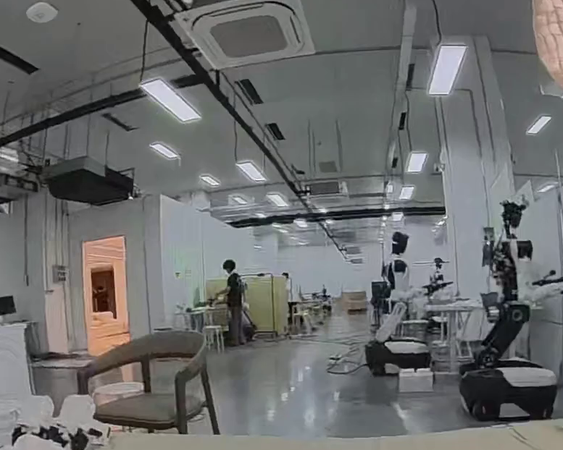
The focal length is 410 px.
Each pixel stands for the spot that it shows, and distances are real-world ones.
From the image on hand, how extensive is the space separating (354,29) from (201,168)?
13.651 feet

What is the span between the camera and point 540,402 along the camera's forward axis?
2.212 metres

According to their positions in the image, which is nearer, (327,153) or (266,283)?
(266,283)

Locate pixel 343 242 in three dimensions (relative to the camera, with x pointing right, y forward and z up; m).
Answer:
(1.233, 8.162, -0.319)

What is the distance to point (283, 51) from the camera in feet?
12.793

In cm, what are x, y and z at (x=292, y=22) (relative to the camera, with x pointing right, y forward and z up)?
(8.0, 345.0, 181.2)

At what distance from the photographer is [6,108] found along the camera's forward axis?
7224 millimetres

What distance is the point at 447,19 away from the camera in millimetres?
5835

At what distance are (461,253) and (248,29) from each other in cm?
438.9

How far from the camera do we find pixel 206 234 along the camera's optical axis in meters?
8.280

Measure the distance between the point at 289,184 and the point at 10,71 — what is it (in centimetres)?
588.6

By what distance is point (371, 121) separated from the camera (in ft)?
28.592

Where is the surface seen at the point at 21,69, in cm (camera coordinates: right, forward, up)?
(-452.0, 624.4, 305.8)

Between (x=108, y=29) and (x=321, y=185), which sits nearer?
(x=108, y=29)

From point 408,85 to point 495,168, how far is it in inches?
86.24

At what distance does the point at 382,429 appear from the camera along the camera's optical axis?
2.437 m

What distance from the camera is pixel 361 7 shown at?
18.983 feet

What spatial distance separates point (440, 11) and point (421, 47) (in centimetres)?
96.8

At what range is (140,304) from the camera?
7419 mm

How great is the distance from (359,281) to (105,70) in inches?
242.95

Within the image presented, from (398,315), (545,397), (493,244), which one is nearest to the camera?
(545,397)

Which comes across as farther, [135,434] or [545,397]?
[545,397]

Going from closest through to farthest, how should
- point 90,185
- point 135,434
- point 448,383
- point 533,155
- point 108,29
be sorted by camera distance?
point 135,434, point 448,383, point 108,29, point 90,185, point 533,155
